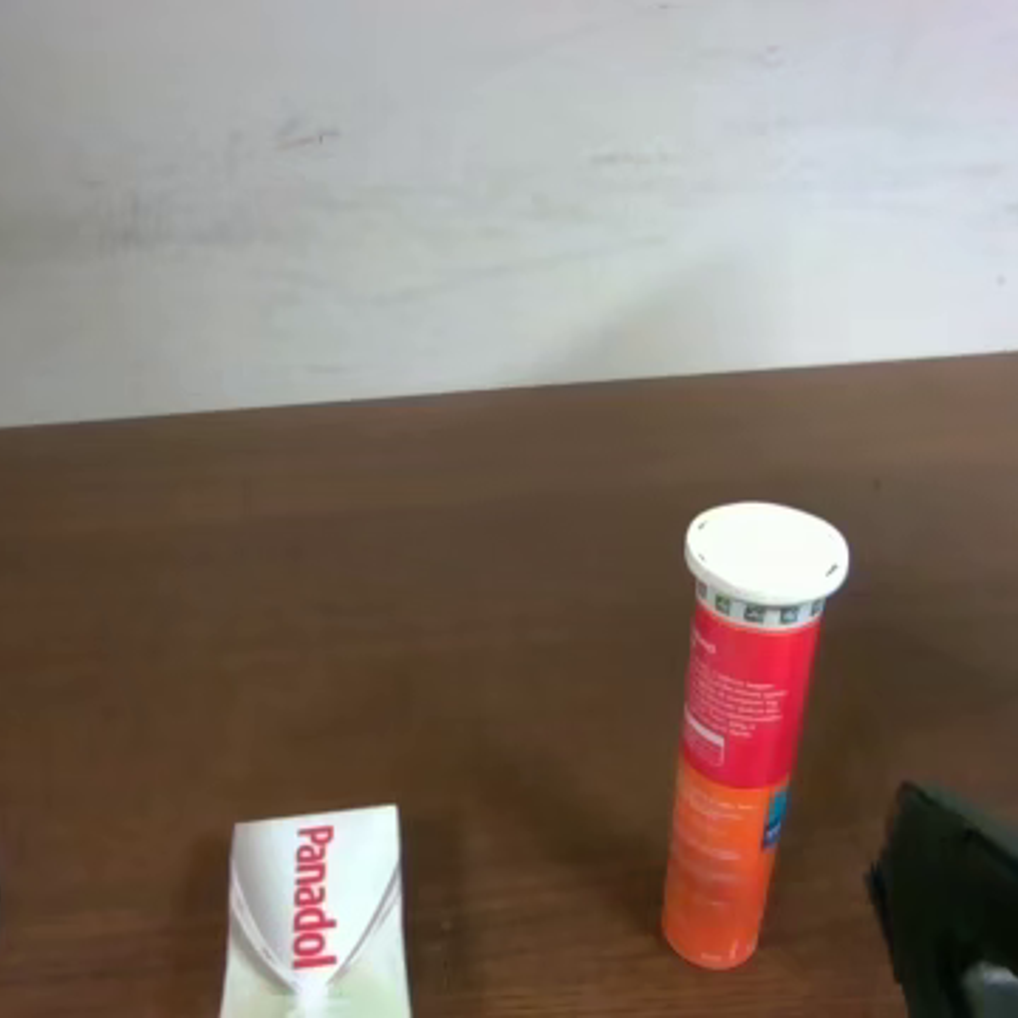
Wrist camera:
When the white cap at column 764, row 552 is dragged toward the photo's centre, which side of it leads, right or left? -> left
From which side should air be blown at the white cap at column 764, row 552 to move it away from the photo's middle, right or left? -> left
